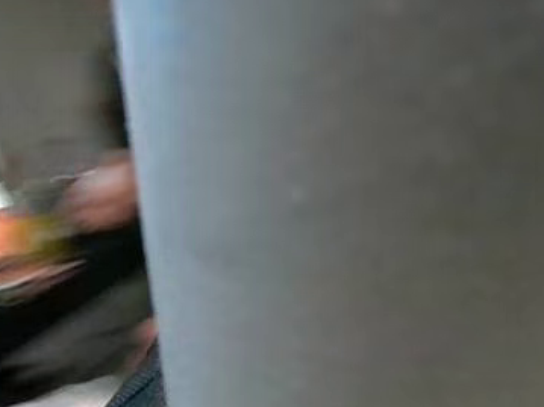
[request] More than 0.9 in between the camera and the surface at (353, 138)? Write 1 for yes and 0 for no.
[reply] 1
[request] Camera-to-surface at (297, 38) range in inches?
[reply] 1.6
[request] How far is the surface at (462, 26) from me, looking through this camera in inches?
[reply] 1.6
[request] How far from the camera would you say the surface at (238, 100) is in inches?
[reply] 1.7
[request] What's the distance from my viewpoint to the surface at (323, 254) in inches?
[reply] 1.7
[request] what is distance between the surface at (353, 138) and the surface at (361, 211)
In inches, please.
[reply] 0.2
